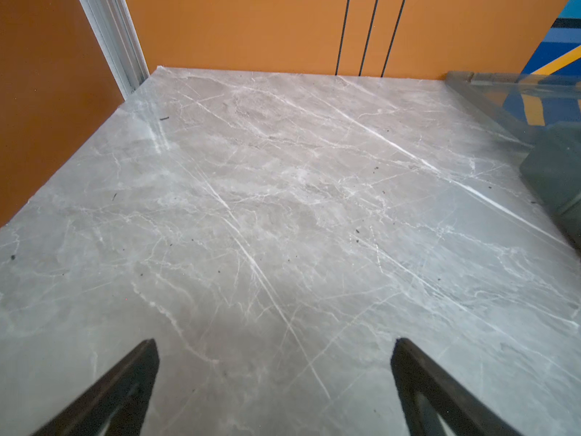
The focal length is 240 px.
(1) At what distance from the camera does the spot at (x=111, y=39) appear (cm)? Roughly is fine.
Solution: About 35 cm
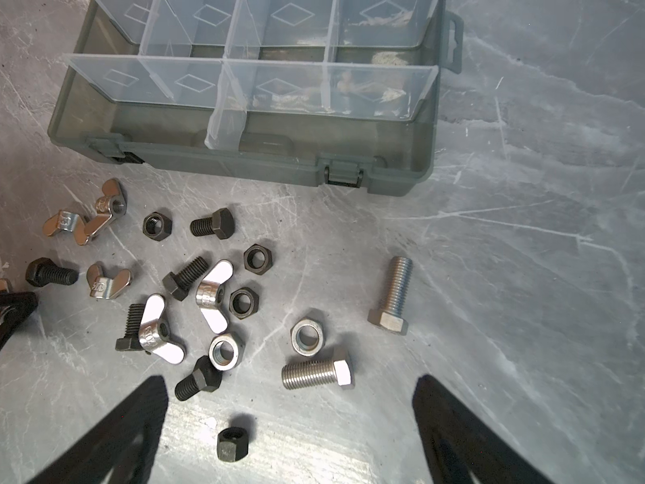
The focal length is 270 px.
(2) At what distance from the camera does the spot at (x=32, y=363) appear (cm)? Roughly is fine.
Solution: About 21 cm
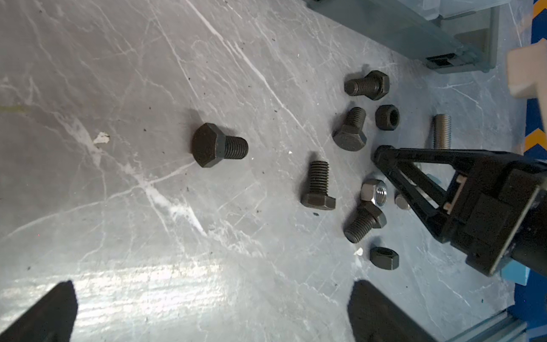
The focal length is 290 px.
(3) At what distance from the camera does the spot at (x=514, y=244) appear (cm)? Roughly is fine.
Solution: About 23 cm
